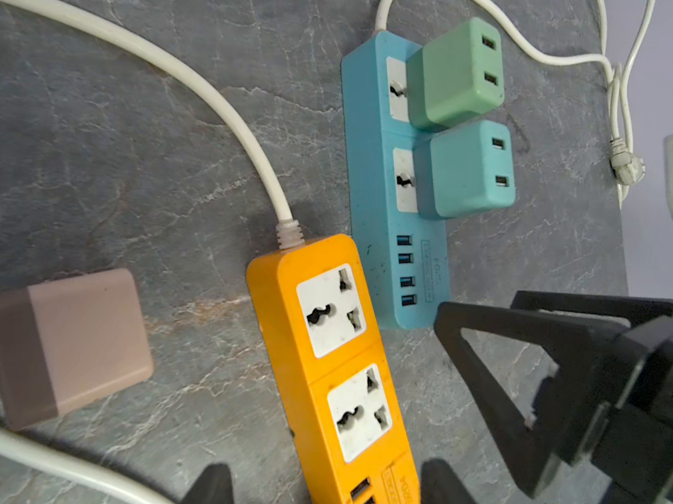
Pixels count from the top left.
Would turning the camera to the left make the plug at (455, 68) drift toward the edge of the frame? yes
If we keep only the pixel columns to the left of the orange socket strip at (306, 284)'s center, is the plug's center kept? no
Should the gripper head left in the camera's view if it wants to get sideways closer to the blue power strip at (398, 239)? no
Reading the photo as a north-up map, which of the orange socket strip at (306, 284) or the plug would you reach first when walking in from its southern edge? the orange socket strip
